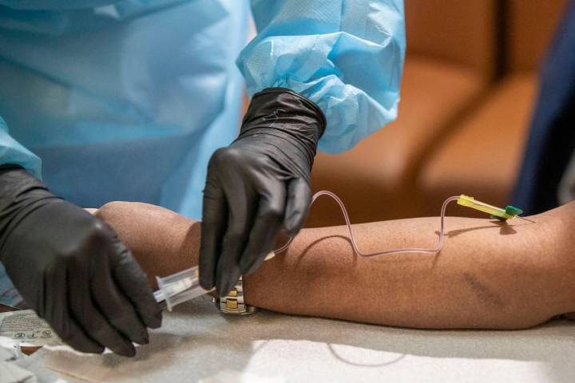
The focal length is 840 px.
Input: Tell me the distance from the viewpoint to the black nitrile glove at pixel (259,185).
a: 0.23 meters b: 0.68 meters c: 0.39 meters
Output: b
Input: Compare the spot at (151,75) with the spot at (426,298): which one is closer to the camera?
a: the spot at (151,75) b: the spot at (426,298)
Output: b
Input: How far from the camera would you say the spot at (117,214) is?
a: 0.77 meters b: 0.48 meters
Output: a
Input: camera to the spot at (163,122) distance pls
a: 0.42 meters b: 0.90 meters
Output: b
